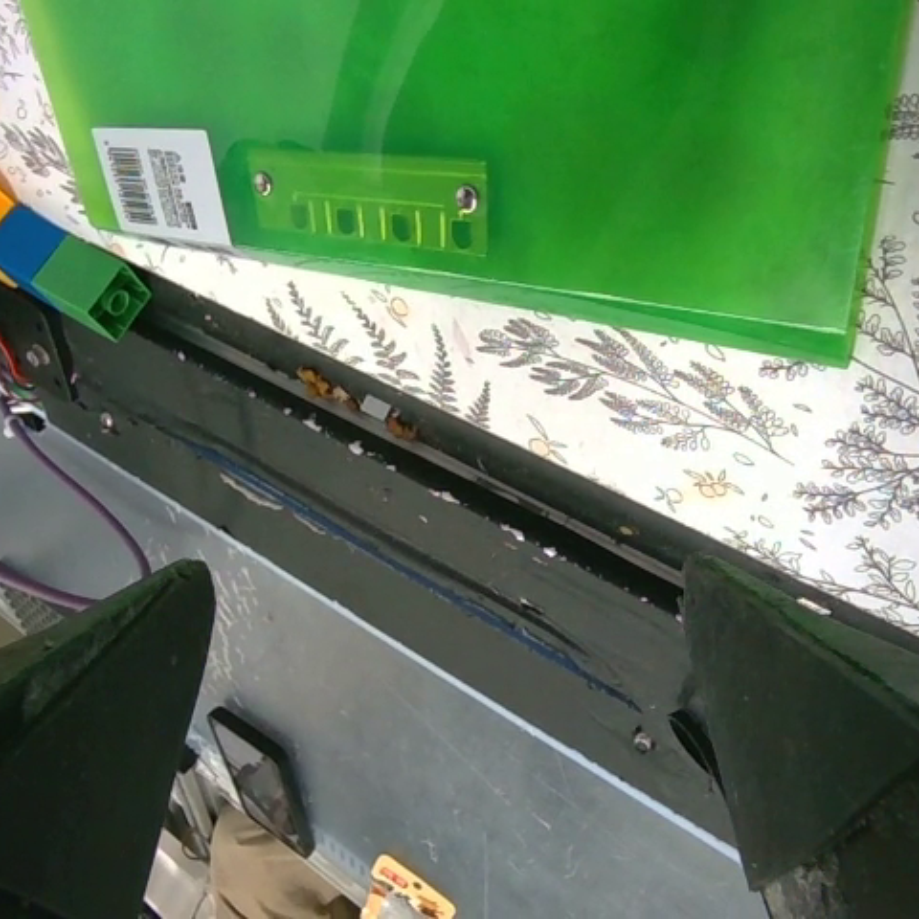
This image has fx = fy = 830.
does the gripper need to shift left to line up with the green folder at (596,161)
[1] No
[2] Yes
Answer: [1]
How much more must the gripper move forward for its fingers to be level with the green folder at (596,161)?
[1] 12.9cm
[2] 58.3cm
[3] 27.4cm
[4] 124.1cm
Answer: [1]
